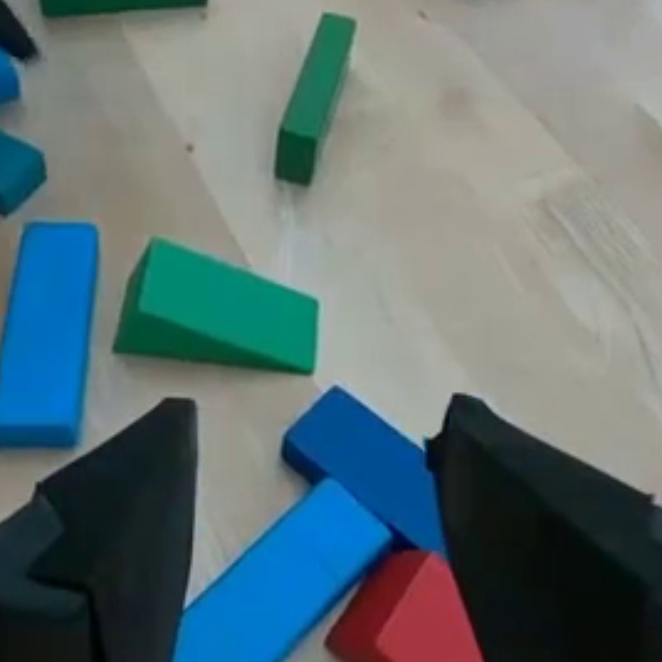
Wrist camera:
What's the green block at x=208, y=312's width? Reply in plain English.
The green block at x=208, y=312: about 0.031 m.
I'm curious how long the green block at x=208, y=312 is. Reply in plain English.
0.061 m end to end.
Estimate how far the green block at x=208, y=312 lies from the red block at x=401, y=638 in the physical scene. Reply in plain English.
Around 0.107 m.
So which is further, the red block at x=401, y=638 or the green block at x=208, y=312? Reply in plain English.
The green block, by depth.
